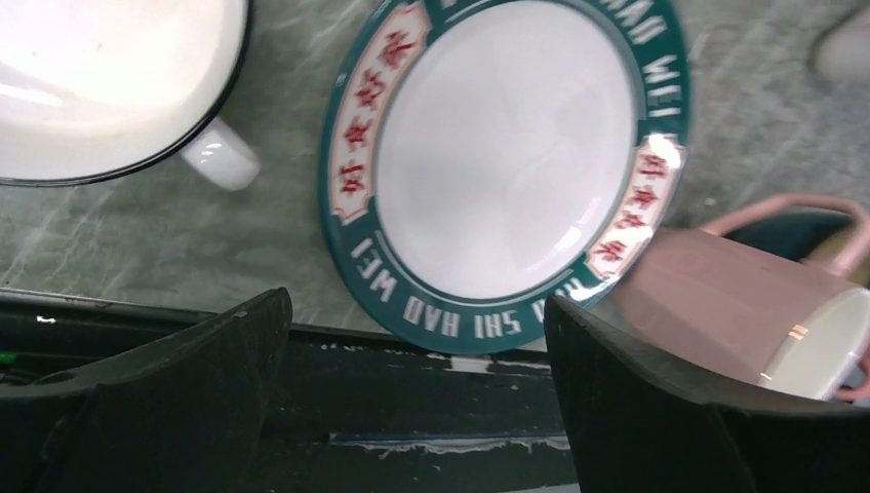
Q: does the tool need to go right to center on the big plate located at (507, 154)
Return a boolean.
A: true
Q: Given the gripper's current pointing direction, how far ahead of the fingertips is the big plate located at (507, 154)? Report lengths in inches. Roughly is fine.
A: approx. 4 in
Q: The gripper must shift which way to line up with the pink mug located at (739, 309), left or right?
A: right
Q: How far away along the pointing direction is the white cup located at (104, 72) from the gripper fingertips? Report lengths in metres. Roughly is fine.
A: approx. 0.05 m
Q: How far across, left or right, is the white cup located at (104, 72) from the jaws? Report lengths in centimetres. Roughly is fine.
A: left: 10 cm
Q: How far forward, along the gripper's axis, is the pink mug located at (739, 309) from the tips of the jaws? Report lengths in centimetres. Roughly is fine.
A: approx. 3 cm
